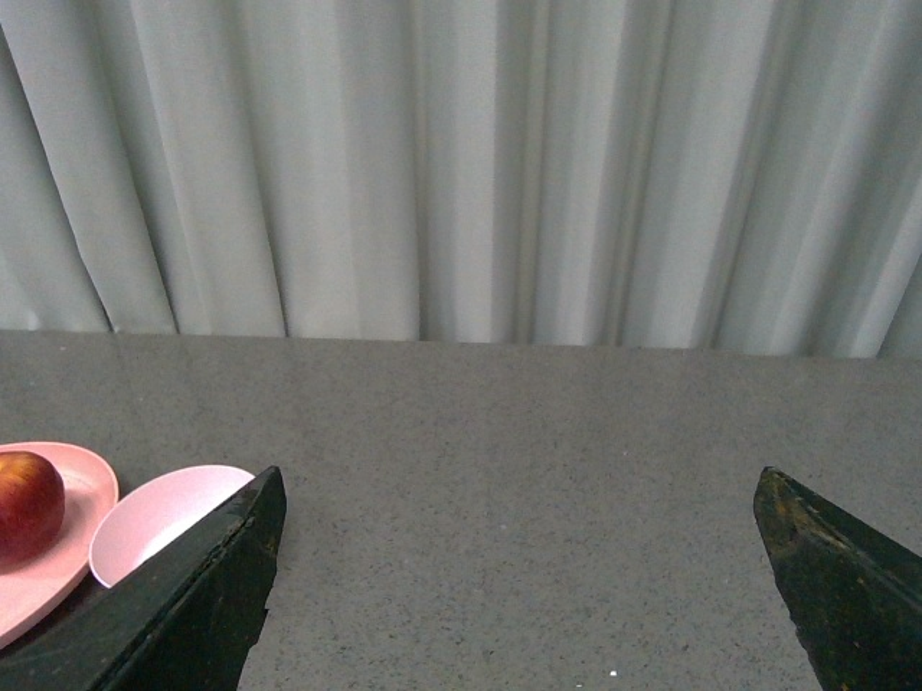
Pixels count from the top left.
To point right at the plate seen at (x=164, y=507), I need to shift 24.2cm to the left and 25.9cm down.
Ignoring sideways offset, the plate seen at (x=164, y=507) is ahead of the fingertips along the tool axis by 24.9cm.
